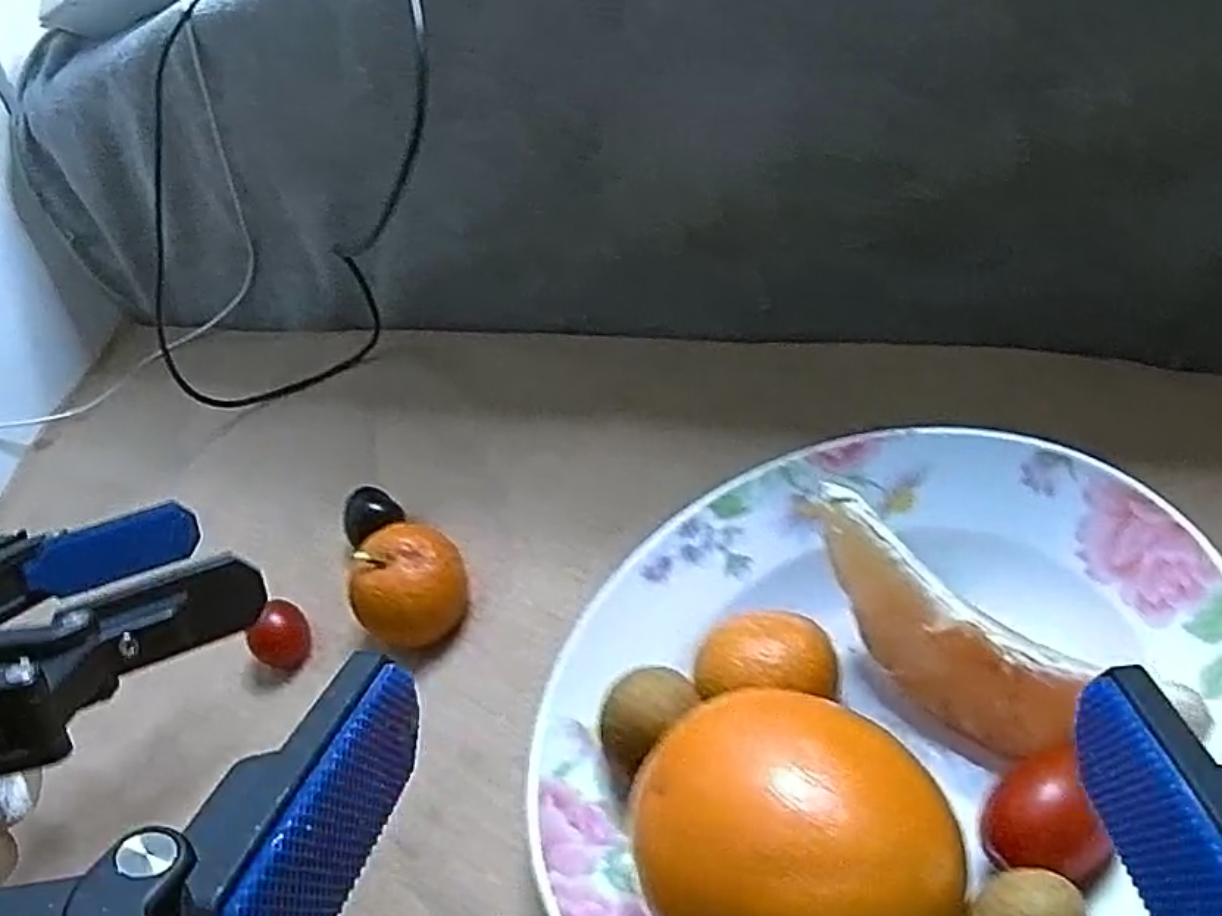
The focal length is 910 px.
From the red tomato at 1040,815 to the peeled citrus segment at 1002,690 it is 3 cm.
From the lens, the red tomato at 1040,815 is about 17 cm away.
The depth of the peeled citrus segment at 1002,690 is 19 cm.
